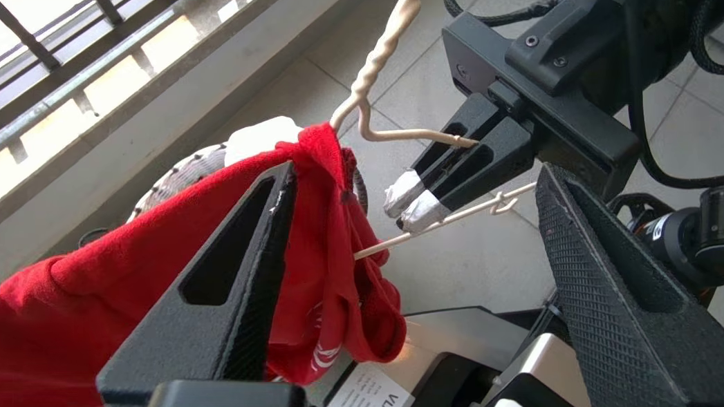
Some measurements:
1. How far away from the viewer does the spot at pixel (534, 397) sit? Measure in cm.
Approximately 46.0 cm.
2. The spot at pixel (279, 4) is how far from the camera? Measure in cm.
Its depth is about 95.7 cm.
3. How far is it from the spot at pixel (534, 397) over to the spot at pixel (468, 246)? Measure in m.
I'd say 0.557 m.
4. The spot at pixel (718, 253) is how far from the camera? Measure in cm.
Somewhere near 38.6 cm.
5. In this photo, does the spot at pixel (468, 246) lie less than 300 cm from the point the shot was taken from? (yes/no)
yes
